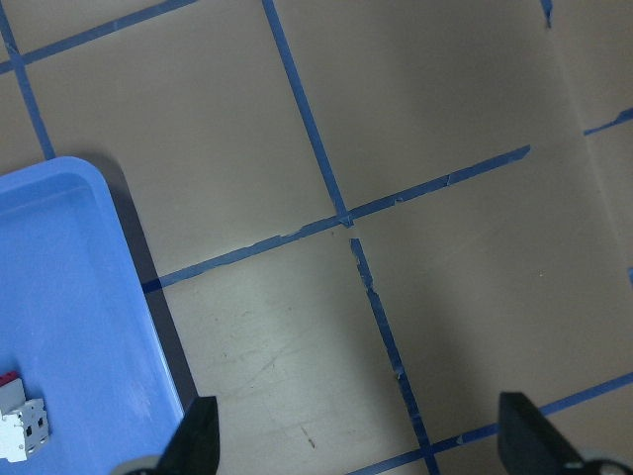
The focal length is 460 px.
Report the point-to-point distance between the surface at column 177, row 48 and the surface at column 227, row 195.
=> 143 mm
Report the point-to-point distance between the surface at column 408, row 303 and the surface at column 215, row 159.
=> 227 mm
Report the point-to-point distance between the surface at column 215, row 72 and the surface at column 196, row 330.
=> 242 mm
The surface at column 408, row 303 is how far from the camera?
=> 435 mm
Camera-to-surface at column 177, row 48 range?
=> 425 mm
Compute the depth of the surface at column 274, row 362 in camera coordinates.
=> 437 mm
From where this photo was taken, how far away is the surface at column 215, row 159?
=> 429 mm
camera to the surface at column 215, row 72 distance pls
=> 426 mm
